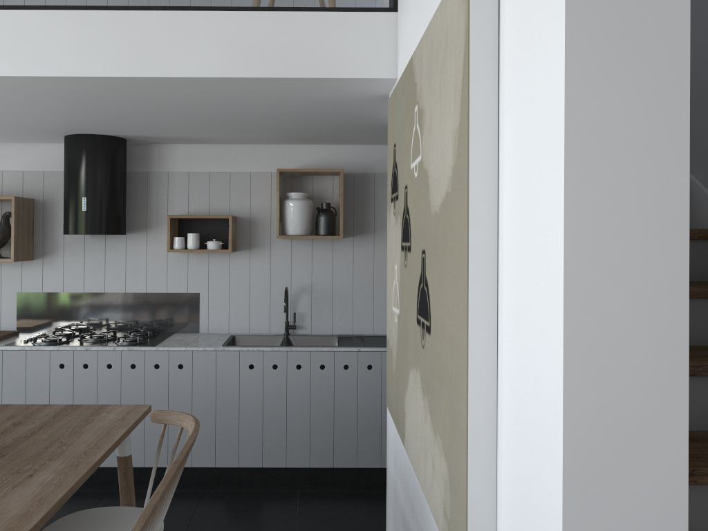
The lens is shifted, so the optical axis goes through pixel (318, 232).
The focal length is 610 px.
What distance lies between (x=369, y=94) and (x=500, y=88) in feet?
5.95

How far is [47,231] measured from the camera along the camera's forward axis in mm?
4509

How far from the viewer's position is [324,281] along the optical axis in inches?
178

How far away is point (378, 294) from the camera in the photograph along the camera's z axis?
4.52 metres

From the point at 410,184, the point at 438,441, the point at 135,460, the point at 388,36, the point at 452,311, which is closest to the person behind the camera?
the point at 452,311

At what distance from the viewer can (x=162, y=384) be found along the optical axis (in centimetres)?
394

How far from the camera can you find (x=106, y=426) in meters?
2.30

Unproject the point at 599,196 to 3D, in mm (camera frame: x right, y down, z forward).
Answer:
(391, -50, 851)

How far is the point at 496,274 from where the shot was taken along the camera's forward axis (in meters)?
1.15

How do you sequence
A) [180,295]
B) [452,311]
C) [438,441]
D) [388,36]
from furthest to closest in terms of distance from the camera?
[180,295] > [388,36] > [438,441] > [452,311]

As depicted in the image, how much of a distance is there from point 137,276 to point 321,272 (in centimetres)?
136

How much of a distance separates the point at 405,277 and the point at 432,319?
1.50 feet

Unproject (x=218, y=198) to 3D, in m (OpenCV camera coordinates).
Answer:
(-0.74, -0.25, 4.51)

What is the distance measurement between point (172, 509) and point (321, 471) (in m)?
0.95

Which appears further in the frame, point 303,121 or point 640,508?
point 303,121

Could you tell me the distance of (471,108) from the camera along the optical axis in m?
1.16

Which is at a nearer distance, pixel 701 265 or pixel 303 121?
pixel 701 265

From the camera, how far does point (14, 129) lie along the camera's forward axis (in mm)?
3941

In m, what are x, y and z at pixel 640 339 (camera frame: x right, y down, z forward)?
(0.45, 0.15, 0.85)

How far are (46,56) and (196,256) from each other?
2127 millimetres

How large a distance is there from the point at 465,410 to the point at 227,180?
3.56 meters

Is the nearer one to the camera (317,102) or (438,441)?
(438,441)

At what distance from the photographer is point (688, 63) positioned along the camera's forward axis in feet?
2.80
